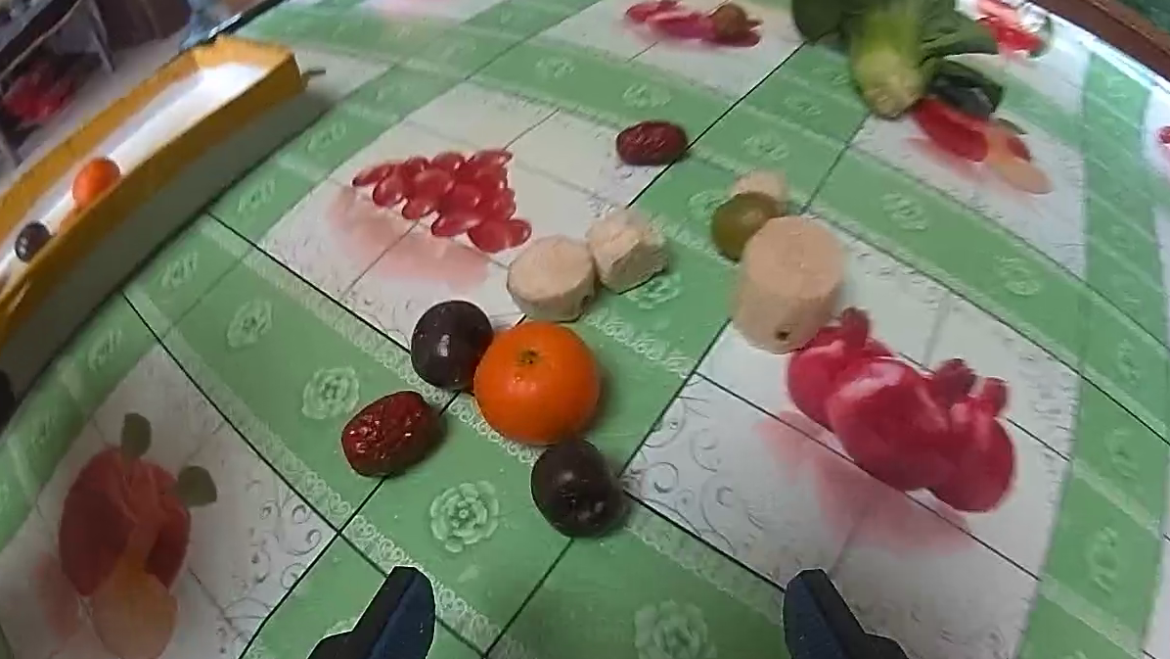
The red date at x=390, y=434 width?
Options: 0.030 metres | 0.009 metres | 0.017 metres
0.030 metres
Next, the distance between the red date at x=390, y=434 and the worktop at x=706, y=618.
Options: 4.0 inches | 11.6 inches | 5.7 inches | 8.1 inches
4.0 inches
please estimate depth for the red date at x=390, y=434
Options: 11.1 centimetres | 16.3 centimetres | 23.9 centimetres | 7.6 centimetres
16.3 centimetres
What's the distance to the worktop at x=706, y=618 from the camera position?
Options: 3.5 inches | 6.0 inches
6.0 inches
